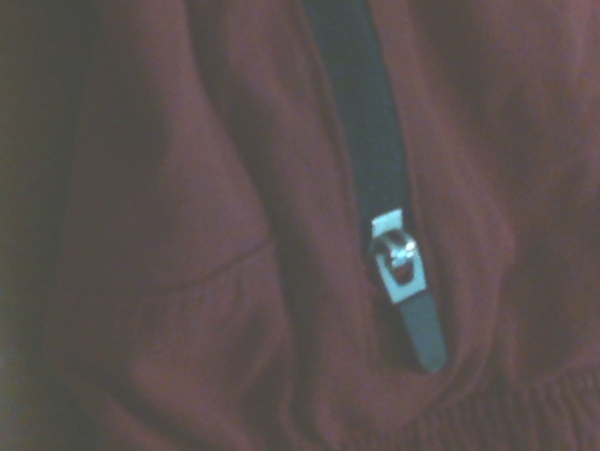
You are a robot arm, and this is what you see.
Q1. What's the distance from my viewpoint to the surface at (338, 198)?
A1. Approximately 13.4 cm.

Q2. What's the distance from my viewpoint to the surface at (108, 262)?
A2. Approximately 11.8 cm.

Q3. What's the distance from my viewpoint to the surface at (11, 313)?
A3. Approximately 12.4 cm.

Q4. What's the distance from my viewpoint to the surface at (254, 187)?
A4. Approximately 12.7 cm.

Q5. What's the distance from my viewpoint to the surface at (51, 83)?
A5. Approximately 12.7 cm.

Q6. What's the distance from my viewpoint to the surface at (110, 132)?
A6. Approximately 11.6 cm.

